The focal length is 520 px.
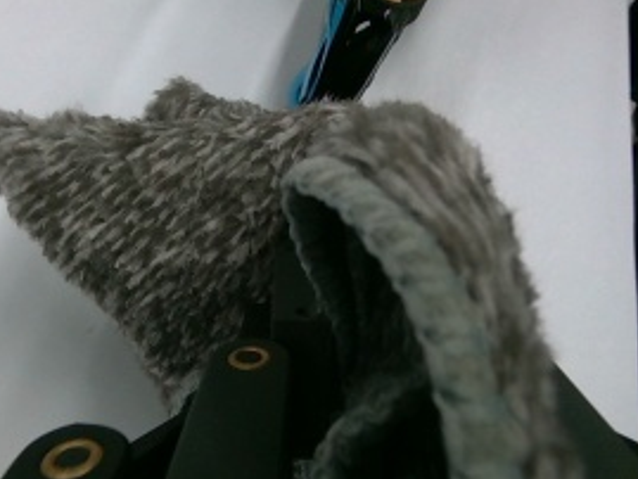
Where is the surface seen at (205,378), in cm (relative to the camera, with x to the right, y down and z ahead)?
(-1.6, 2.0, 7.2)

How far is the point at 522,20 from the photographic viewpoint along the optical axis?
24.3 cm

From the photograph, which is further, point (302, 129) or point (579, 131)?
point (579, 131)

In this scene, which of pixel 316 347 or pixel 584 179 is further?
pixel 584 179

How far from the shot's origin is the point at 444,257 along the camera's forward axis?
0.064 meters

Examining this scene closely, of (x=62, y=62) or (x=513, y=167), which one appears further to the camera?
(x=513, y=167)

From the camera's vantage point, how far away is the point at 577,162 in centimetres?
21.6

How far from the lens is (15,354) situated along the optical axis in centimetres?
14.6

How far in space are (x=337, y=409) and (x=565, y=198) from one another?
0.532ft

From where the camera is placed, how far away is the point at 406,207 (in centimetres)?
6.7

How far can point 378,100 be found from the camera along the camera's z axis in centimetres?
20.8

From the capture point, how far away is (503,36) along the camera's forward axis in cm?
23.6

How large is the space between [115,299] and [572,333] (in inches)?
6.19

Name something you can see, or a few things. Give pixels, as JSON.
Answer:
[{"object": "knit", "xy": [300, 243]}]

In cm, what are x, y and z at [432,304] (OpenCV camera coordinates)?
(1.4, 0.8, 6.2)

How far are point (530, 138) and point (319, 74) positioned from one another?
0.338 feet

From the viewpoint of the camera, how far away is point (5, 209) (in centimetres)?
16.1

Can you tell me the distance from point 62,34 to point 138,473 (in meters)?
0.181
